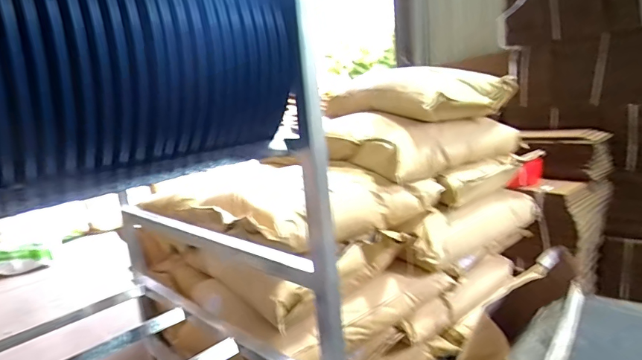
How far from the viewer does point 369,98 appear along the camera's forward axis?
56.87 inches

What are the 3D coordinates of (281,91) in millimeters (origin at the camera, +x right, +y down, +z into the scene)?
(-54, -121, 578)

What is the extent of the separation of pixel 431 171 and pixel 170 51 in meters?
0.86

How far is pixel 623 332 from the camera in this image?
94.8cm

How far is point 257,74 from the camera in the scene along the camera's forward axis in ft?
1.92

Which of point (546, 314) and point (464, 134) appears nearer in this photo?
point (546, 314)

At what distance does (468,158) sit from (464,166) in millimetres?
27

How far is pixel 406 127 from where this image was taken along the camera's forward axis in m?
1.26

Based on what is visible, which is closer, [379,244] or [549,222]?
[379,244]

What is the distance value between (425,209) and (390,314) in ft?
1.03

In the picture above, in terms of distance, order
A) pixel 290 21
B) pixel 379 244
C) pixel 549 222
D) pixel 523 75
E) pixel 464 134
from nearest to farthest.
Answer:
pixel 290 21 < pixel 379 244 < pixel 464 134 < pixel 549 222 < pixel 523 75

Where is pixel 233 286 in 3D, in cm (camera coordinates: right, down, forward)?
(-24.1, 29.5, 116.3)

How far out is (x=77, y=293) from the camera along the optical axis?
85.70 inches

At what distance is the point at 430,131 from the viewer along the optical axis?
4.203 ft

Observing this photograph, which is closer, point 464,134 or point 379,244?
point 379,244

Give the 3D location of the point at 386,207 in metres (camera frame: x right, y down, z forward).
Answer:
(0.183, 0.077, 1.168)

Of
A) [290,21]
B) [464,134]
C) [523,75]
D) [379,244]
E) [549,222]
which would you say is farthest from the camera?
[523,75]

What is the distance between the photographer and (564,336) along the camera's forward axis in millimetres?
795

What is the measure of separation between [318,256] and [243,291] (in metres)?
0.56

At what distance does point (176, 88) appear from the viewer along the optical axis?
0.62 meters

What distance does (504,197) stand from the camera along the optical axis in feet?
4.68

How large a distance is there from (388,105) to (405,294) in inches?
23.54

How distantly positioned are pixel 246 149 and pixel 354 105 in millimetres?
1028
